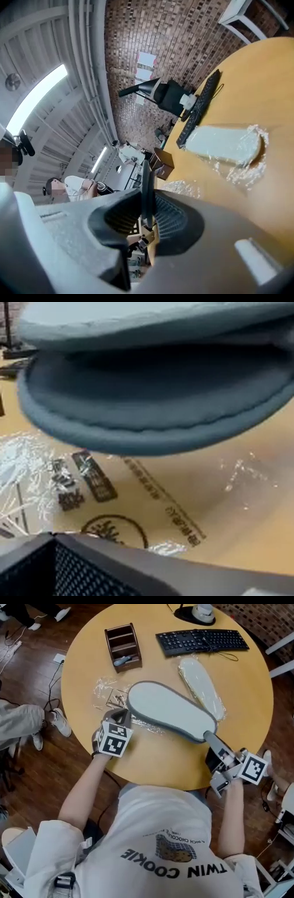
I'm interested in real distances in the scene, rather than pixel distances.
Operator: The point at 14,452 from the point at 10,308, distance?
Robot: roughly 1612 mm
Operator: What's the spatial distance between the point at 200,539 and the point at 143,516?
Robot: roughly 37 mm
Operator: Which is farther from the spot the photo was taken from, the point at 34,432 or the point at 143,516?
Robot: the point at 34,432
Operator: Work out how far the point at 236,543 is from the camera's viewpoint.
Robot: roughly 134 mm
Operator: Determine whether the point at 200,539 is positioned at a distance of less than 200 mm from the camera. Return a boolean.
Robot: true
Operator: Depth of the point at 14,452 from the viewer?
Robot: roughly 155 mm
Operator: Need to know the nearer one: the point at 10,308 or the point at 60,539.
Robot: the point at 60,539
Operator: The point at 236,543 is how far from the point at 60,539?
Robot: roughly 105 mm
